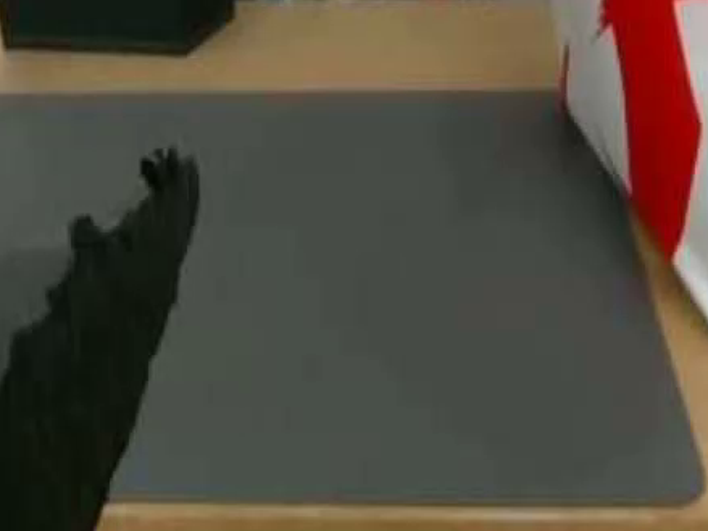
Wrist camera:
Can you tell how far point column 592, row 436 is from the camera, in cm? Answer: In camera coordinates, point column 592, row 436 has a depth of 36.1 cm.
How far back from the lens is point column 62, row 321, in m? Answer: Along the camera's viewing axis, point column 62, row 321 is 0.094 m out.
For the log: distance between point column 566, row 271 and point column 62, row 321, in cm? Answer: Between point column 566, row 271 and point column 62, row 321, the distance is 39.6 cm.
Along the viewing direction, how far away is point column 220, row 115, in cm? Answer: The estimated depth of point column 220, row 115 from the camera is 66.0 cm.
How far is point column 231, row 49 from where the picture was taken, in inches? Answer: From the viewpoint of this photo, point column 231, row 49 is 31.3 in away.
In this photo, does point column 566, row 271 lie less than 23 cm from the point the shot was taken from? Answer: No
